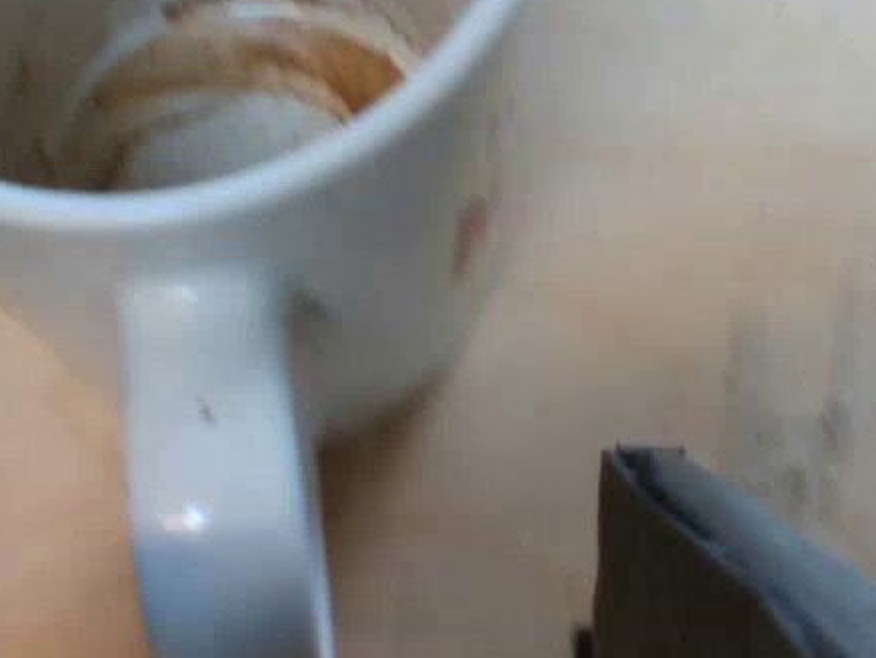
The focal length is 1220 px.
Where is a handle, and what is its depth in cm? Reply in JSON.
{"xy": [217, 499], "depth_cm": 10.9}
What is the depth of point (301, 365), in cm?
12.5
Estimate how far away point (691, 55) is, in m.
0.21
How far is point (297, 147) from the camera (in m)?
0.21
